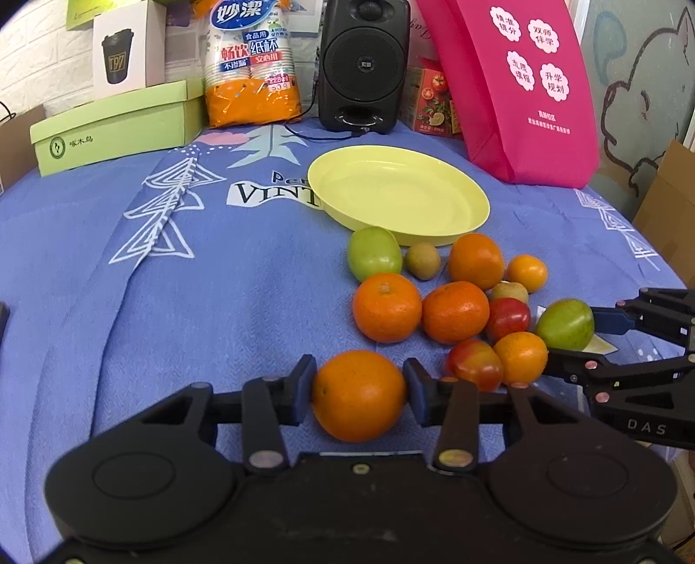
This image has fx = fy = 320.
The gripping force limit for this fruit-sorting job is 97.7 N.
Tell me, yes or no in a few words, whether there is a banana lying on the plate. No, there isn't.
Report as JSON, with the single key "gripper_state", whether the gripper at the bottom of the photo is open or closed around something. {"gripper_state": "closed"}
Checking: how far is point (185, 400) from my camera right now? roughly 85 mm
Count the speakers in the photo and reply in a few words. One speaker.
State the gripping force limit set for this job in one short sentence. The gripping force limit is 97.7 N.
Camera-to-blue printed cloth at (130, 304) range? roughly 172 mm
